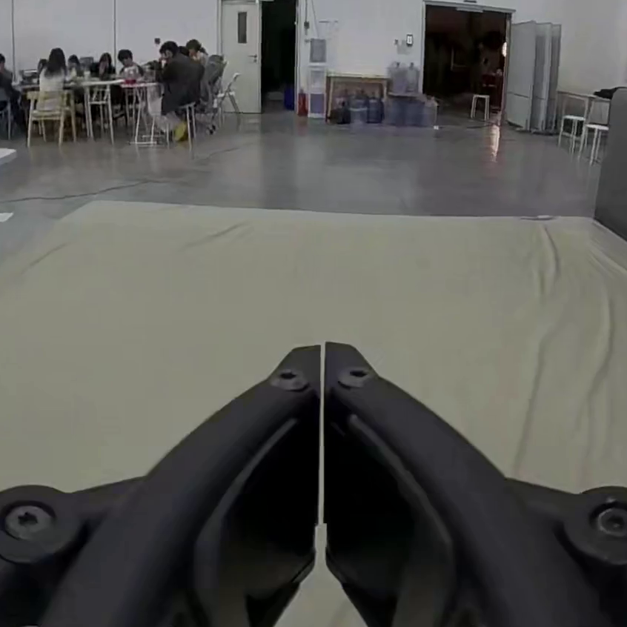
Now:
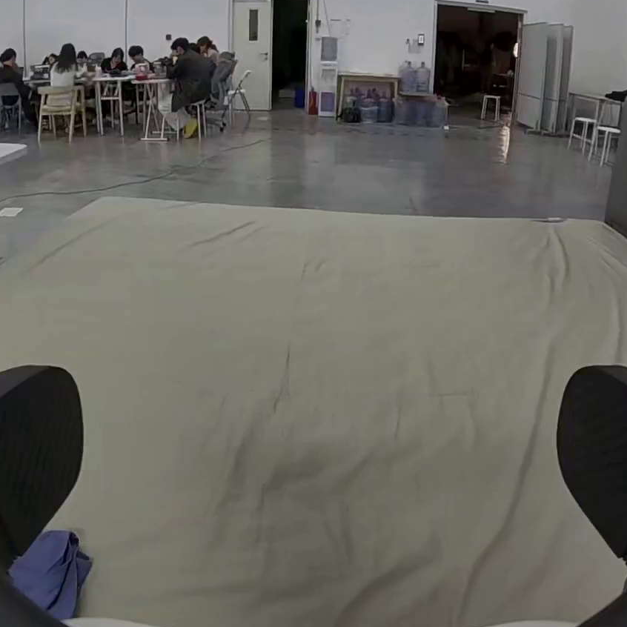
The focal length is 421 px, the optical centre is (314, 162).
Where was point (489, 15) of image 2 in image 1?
[477, 15]
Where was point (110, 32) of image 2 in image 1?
[98, 36]
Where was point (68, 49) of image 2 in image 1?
[57, 54]
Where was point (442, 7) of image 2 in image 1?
[430, 7]
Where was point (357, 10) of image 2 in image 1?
[346, 11]
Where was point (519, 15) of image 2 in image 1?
[508, 15]
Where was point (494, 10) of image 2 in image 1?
[483, 9]
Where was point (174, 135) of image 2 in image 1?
[164, 139]
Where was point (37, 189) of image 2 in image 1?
[27, 194]
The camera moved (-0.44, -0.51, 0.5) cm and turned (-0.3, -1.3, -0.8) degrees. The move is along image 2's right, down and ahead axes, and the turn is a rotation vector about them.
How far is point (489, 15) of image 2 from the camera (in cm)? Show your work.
In image 1: (477, 15)
Lens distortion: too large to triangulate
Estimated depth ≈ 689.5 cm
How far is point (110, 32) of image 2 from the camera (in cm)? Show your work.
In image 1: (98, 36)
Lens distortion: too large to triangulate
Estimated depth ≈ 691.4 cm
